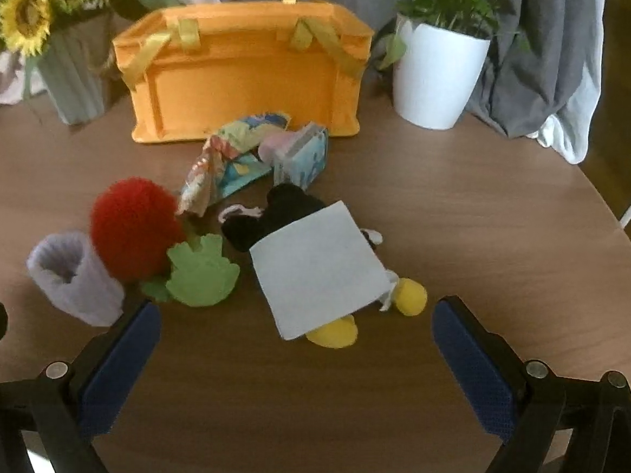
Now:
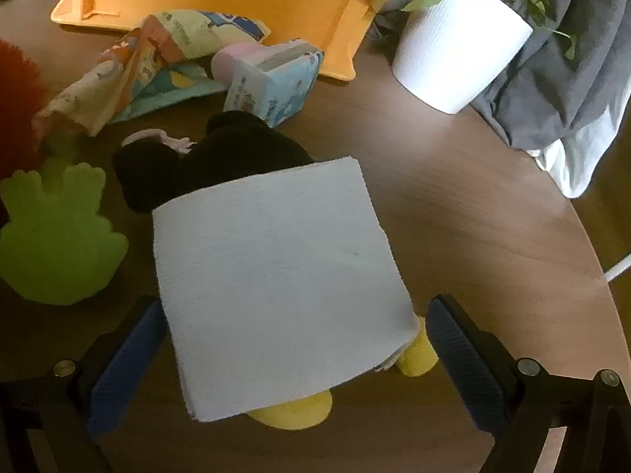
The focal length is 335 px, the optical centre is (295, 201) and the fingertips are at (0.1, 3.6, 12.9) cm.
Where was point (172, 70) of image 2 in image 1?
[234, 162]
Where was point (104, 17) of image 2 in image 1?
[173, 132]
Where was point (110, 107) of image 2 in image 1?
[207, 198]
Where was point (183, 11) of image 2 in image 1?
[231, 124]
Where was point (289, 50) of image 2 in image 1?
[304, 135]
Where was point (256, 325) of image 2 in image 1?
[307, 289]
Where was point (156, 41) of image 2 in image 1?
[220, 149]
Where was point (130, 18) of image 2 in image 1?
[191, 129]
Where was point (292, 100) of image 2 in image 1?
[314, 166]
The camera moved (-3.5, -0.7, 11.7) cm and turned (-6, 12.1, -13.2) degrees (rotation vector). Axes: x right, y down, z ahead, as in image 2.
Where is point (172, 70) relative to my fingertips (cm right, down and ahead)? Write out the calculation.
Match in image 1: (234, 162)
Lens distortion: too large to triangulate
Depth by eye ≈ 20.9 cm
Right of the camera ≈ -8.6 cm
Down from the camera ≈ -9.1 cm
From the fingertips = (right, down, depth) - fingertips = (-8.6, -9.1, 20.9) - (0.1, 3.6, 12.9) = (-8.7, -12.7, 8.0) cm
Between the fingers? no
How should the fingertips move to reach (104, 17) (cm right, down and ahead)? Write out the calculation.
Match in image 1: (173, 132)
Lens distortion: too large to triangulate
Depth by eye ≈ 21.7 cm
Right of the camera ≈ -16.1 cm
Down from the camera ≈ -15.6 cm
From the fingertips = (right, down, depth) - fingertips = (-16.1, -15.6, 21.7) - (0.1, 3.6, 12.9) = (-16.2, -19.2, 8.8) cm
Between the fingers? no
